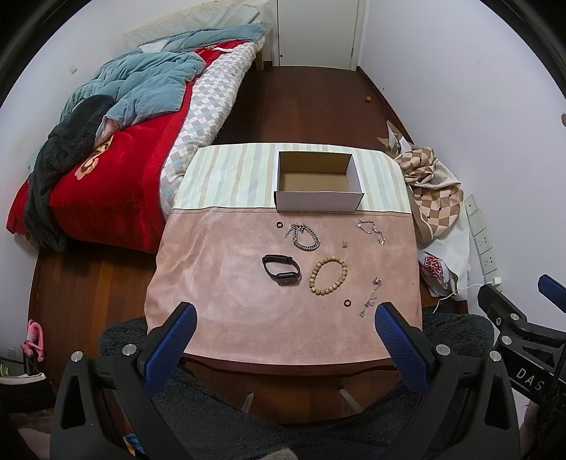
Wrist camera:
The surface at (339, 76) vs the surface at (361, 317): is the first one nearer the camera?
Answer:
Nope
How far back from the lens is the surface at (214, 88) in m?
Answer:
0.718
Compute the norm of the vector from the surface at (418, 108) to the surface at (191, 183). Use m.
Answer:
1.361
